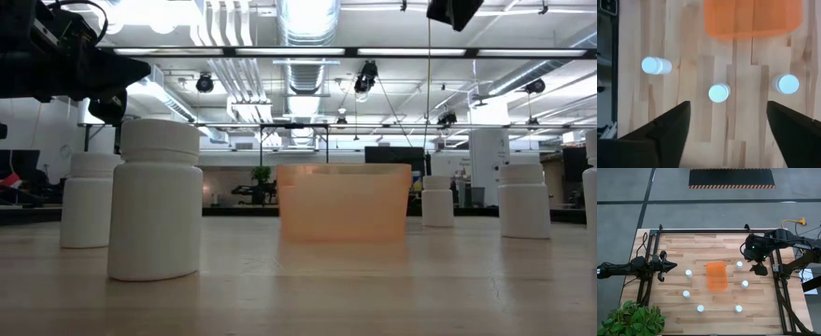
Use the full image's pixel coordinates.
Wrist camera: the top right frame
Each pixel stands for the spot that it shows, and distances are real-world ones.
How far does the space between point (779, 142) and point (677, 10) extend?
394 mm

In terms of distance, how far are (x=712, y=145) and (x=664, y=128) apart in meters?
0.346

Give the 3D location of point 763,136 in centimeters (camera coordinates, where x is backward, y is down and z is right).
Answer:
(-35.3, 12.4, 13.0)

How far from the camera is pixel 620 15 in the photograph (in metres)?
0.430

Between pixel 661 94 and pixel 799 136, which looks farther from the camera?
pixel 661 94

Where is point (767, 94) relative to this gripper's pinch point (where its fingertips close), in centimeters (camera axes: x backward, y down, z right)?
(-23.8, 0.5, 12.0)

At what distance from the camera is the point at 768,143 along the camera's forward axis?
35.0 centimetres

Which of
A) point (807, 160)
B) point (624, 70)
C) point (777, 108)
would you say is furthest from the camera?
point (624, 70)

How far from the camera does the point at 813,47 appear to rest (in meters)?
0.319

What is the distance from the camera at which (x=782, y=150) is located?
0.280ft

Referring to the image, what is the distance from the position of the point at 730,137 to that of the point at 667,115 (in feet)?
1.054

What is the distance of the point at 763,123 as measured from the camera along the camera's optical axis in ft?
1.153

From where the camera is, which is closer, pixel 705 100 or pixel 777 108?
pixel 777 108

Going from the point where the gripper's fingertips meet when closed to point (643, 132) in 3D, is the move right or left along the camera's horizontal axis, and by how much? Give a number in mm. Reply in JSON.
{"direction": "left", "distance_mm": 44}

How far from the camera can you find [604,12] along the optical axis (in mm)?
397

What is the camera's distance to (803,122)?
6.9 cm

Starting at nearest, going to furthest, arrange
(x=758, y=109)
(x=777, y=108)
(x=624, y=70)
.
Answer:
1. (x=777, y=108)
2. (x=758, y=109)
3. (x=624, y=70)

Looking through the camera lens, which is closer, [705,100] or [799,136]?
[799,136]

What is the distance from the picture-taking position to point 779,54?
33.7cm

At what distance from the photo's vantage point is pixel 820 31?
1.031 ft

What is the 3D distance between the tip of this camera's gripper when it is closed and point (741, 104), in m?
0.263

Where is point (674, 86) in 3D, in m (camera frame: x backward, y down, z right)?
(-0.402, 0.005, -0.090)

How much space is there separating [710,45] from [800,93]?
238 millimetres

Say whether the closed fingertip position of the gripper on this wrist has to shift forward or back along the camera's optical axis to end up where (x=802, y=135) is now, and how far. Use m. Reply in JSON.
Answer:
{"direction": "back", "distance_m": 0.041}

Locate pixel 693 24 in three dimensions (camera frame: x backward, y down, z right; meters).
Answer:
(-0.382, -0.148, -0.039)

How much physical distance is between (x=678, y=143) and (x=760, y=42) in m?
0.322

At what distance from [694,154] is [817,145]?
1.249 ft
